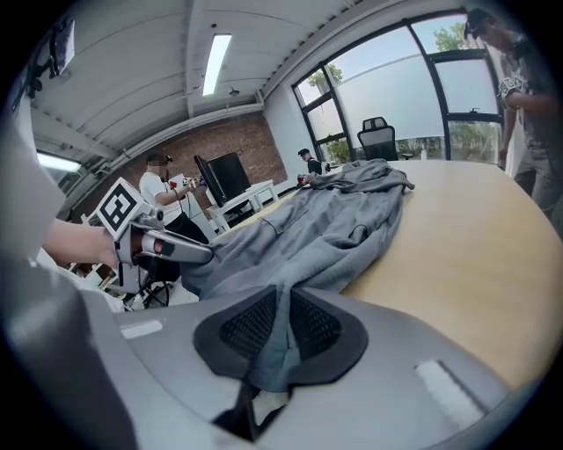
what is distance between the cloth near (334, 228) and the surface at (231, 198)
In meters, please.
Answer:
1.393 m.
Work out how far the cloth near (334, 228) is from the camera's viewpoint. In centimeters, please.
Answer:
25.9 cm.
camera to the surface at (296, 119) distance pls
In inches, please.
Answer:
97.3 in.
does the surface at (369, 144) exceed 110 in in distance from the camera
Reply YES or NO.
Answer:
NO.
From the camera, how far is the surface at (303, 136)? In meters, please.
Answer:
2.647 m.
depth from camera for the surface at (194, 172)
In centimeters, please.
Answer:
253.3 cm.
